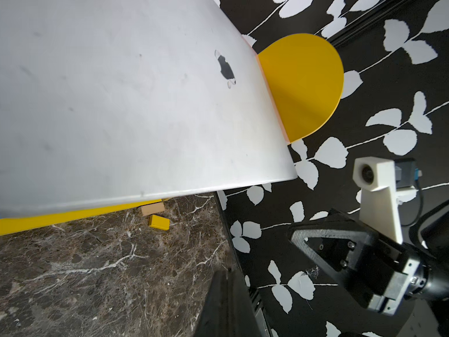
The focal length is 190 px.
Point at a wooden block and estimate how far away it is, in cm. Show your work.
Location: (160, 222)
Edge pixels: (148, 220), (169, 224)
Span in pixels = √((169 − 148)² + (224 − 220)²) = 21 px
Real span ≈ 6.0 cm
Distance = focal length × real span / span in pixels = 190 × 6.0 / 21 = 54.3 cm
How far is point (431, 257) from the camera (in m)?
0.21
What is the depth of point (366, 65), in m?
0.63
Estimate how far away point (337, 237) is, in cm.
19.6
